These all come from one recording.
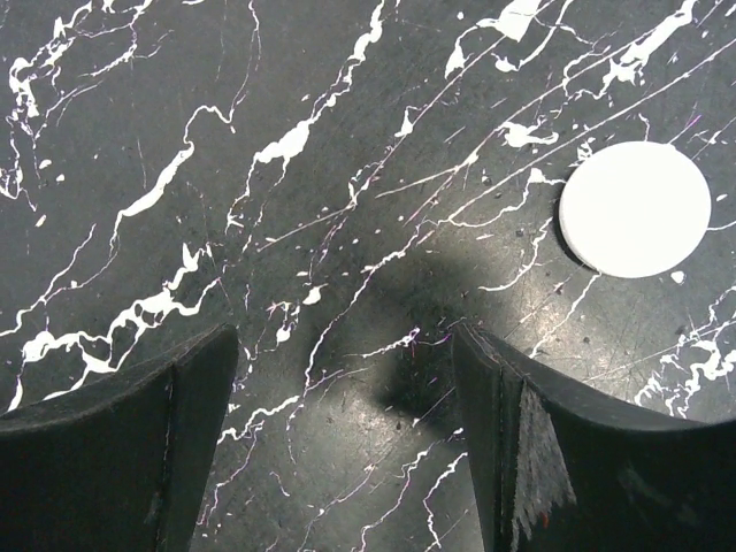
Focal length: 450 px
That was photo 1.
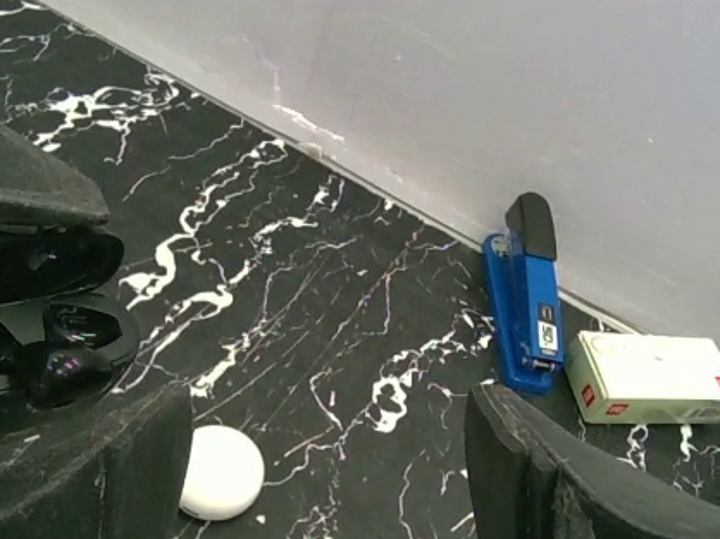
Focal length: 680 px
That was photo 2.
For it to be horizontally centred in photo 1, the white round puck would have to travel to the left.
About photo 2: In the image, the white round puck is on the left.
